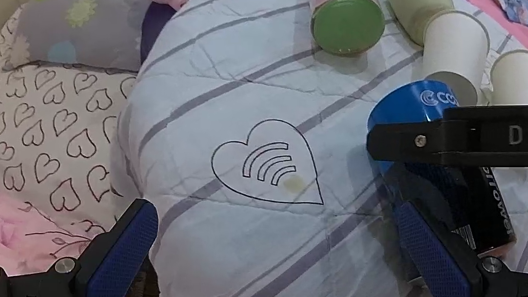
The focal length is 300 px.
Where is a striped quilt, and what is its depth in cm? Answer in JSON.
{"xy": [244, 88], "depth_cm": 22.3}
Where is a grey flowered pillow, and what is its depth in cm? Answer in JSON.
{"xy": [78, 25], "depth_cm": 75.9}
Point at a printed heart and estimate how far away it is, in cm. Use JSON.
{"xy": [266, 166], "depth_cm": 18.3}
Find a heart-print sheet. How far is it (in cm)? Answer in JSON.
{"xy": [29, 127], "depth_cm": 63.4}
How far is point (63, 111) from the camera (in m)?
0.683
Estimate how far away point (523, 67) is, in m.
0.210
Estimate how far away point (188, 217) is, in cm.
15.8
